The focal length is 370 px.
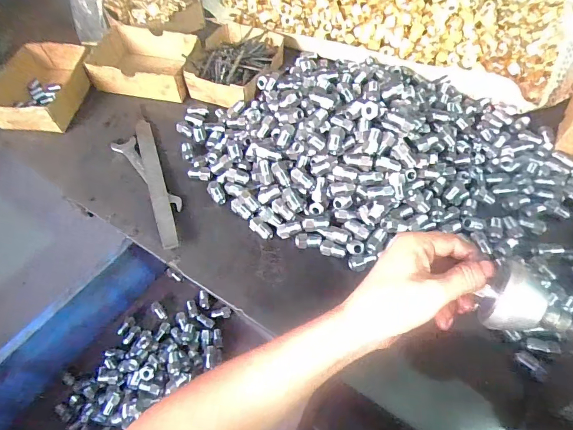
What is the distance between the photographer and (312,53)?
0.711 metres

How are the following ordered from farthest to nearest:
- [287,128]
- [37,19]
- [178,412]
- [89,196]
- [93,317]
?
1. [37,19]
2. [93,317]
3. [89,196]
4. [287,128]
5. [178,412]

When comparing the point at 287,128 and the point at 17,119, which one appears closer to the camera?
the point at 287,128

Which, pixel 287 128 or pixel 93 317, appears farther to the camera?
pixel 93 317

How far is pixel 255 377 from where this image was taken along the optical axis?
0.926 feet

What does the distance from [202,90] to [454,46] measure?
45.5cm

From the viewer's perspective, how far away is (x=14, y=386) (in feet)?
1.792

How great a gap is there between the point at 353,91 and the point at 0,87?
2.004 feet

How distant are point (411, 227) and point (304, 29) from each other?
0.474m

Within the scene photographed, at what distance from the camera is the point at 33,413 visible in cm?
59.6

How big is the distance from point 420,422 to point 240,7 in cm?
81.7

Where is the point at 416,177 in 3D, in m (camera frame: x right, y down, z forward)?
(0.167, -0.049, 0.476)

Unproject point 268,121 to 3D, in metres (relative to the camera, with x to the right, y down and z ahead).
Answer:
(-0.025, -0.130, 0.514)

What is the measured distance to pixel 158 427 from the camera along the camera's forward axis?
27.4 cm

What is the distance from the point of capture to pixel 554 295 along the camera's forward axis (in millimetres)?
439

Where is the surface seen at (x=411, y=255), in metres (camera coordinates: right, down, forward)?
(0.095, 0.030, 0.280)

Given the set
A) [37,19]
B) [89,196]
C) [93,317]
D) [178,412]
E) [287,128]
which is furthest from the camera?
[37,19]

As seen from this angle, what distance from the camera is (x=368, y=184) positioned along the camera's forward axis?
475mm

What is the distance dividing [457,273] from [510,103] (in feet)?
1.598

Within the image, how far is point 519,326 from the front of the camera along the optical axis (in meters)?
0.265

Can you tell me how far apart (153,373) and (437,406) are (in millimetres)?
410

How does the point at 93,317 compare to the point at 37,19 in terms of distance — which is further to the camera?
the point at 37,19

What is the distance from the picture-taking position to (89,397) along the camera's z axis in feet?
1.876
